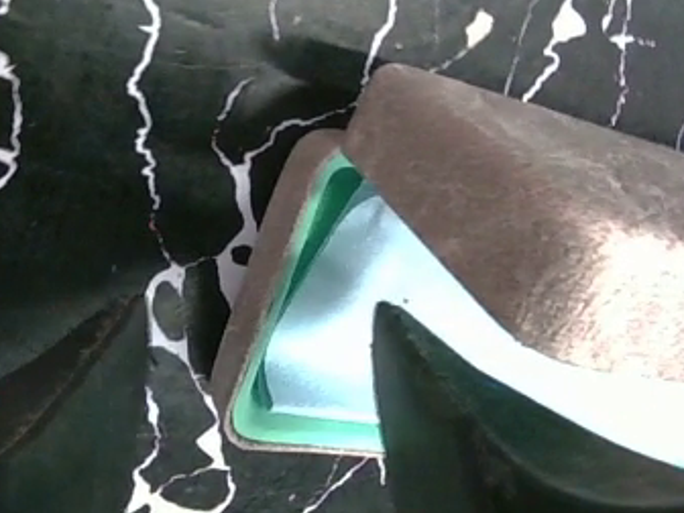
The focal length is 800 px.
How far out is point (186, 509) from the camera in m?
0.190

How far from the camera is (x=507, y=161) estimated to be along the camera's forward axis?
99 millimetres

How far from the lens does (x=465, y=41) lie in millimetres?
162

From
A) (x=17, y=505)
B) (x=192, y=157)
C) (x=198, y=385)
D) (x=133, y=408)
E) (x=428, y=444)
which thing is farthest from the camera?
(x=198, y=385)

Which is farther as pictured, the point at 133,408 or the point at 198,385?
the point at 198,385

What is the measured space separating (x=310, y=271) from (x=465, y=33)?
2.24 inches

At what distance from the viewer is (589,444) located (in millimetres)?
86

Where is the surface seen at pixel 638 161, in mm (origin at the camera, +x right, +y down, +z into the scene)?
(45, -15, 126)

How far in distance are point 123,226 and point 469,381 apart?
0.260 ft

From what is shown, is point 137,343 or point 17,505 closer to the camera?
point 17,505

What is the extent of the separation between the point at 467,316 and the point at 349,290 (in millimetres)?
30

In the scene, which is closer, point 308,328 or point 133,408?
point 133,408

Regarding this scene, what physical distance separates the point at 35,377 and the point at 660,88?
5.93 inches

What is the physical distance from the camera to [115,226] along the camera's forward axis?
152 millimetres

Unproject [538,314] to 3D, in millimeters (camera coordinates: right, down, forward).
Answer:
(21, 6, 90)

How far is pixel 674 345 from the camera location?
9.5 centimetres

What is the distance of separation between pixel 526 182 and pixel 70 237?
9.2 centimetres

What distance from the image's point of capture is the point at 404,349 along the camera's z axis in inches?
4.61

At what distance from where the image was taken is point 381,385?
127 mm

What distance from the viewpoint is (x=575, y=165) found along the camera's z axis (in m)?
0.103

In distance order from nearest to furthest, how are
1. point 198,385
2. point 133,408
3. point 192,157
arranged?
1. point 133,408
2. point 192,157
3. point 198,385

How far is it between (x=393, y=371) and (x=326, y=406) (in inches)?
2.38

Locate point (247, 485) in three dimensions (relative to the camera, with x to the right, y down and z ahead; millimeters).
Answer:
(-23, 55, 194)
